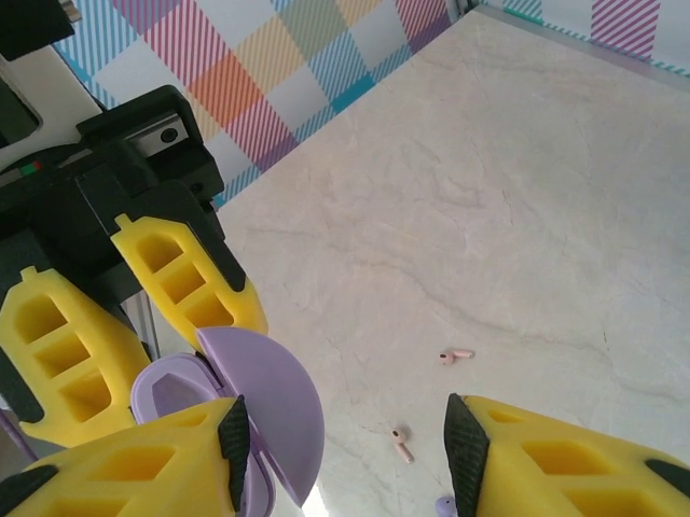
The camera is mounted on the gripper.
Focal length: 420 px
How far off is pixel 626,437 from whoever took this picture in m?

0.328 m

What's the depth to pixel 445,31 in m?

0.691 m

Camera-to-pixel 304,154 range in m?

0.690 m

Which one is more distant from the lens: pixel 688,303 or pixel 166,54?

pixel 166,54

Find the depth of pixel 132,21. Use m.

0.550 m

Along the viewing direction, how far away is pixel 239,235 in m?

0.659 m

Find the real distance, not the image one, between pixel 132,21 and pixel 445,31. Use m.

0.472 m

